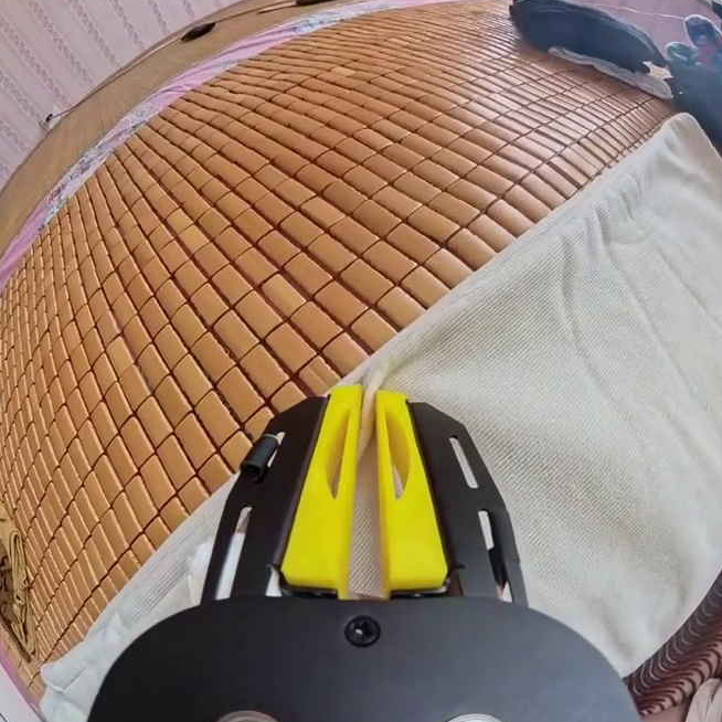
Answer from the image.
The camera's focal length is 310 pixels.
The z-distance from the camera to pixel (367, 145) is 24.7 cm.
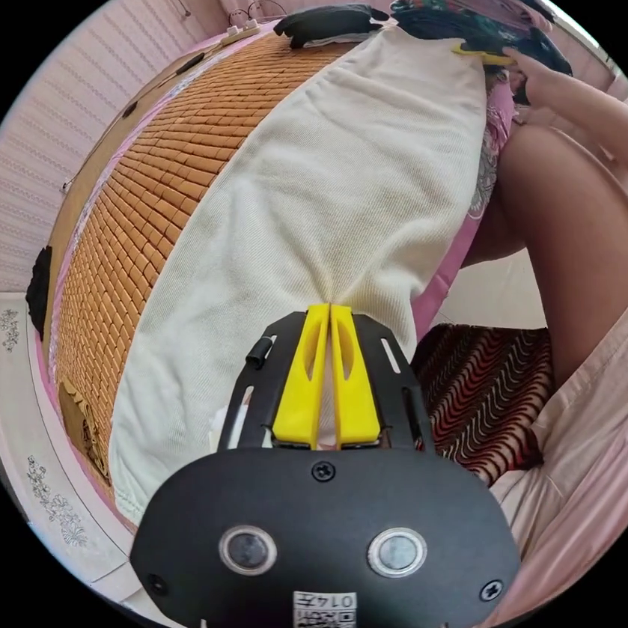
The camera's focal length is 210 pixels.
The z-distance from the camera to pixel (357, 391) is 7.4 cm.
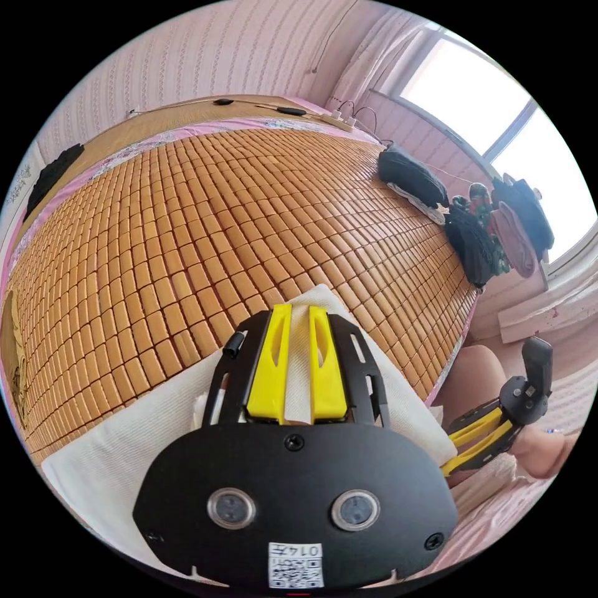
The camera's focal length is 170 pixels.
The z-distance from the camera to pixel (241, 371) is 7.3 cm.
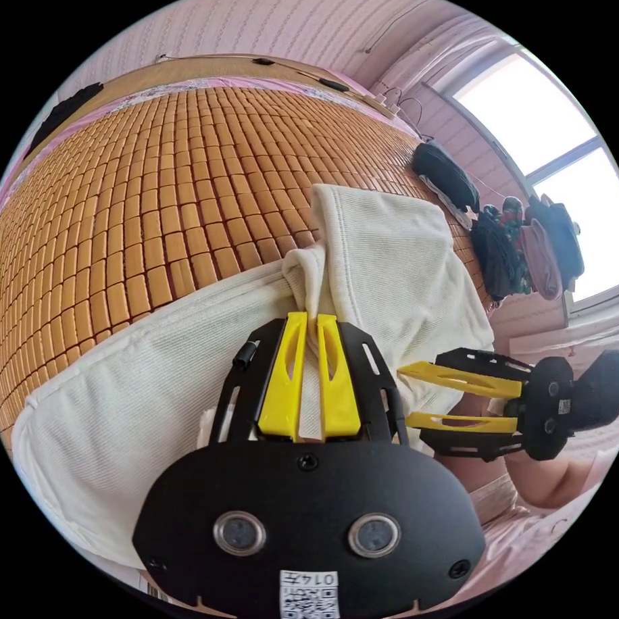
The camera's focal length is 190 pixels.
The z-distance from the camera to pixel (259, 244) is 18.6 cm.
